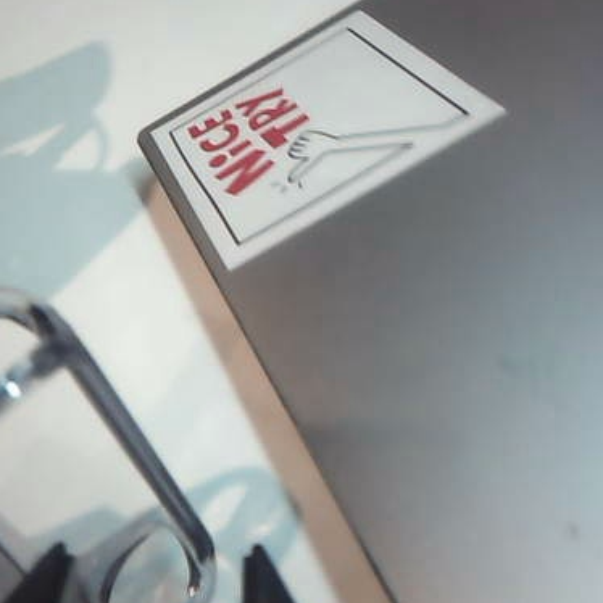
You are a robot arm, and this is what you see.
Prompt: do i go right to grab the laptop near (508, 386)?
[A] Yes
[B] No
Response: A

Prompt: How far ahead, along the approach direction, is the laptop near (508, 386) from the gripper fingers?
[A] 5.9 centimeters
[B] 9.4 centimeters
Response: A

